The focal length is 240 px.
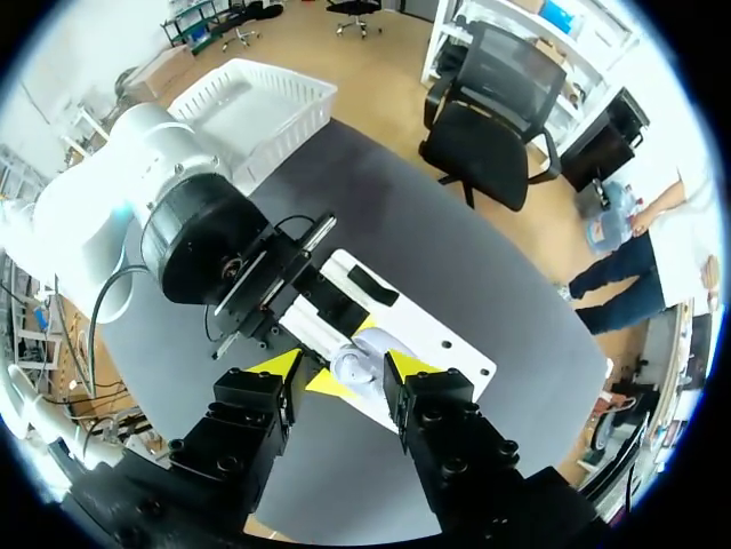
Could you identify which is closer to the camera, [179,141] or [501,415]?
[179,141]

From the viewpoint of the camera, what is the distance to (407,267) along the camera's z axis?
0.34m

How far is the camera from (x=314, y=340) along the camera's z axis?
12.01 inches

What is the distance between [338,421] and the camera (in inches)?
11.17

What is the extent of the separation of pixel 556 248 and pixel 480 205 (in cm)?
63.7

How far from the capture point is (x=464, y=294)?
1.068 feet

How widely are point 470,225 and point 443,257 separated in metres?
0.08

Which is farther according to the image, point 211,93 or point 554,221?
point 554,221

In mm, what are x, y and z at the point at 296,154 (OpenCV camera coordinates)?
(-96, -192, 378)

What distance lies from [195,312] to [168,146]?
0.865ft

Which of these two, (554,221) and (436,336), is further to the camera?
(554,221)

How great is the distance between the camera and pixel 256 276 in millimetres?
148

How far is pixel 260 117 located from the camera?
40.3 cm

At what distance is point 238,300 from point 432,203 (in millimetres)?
318

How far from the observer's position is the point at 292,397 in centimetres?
8.4

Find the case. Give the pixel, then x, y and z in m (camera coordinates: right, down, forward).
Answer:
(362, 364), at (0.006, 0.057, 0.134)

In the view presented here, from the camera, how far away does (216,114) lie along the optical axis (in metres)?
0.41

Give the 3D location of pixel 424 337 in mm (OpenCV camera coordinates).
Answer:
(97, 96, 305)
